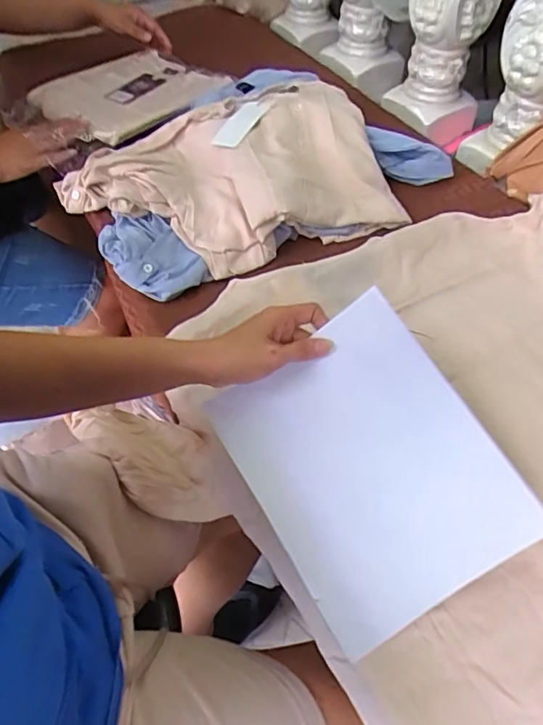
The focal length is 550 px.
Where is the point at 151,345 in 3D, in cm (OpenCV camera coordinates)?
(-10.4, -1.5, 47.2)

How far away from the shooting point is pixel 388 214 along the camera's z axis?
2.447 ft

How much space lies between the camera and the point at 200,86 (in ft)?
3.141

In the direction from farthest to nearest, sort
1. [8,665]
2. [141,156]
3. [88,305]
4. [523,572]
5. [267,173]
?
1. [88,305]
2. [141,156]
3. [267,173]
4. [523,572]
5. [8,665]

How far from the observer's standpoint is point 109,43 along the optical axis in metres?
1.027

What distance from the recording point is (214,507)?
0.600m

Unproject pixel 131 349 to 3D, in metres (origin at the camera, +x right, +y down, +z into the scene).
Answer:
(-0.121, -0.011, 0.472)

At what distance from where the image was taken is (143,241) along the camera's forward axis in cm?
71.6

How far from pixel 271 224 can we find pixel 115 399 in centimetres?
32.0

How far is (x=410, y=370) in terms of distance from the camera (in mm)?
485

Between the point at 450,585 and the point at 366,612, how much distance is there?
0.072 m

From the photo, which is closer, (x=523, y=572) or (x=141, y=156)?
(x=523, y=572)

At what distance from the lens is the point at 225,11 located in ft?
4.023

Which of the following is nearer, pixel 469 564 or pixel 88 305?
pixel 469 564

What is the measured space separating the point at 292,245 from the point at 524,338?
0.313 meters

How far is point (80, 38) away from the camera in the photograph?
40.65 inches

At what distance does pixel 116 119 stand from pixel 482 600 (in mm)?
836

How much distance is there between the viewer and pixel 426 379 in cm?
48.0

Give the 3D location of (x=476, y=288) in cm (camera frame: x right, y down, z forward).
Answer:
(25.6, -9.3, 68.1)

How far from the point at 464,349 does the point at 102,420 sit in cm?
42.4

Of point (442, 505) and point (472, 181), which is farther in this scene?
point (472, 181)

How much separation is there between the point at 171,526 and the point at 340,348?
28.2cm

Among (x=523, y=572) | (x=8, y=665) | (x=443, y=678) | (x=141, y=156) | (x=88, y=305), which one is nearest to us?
(x=8, y=665)
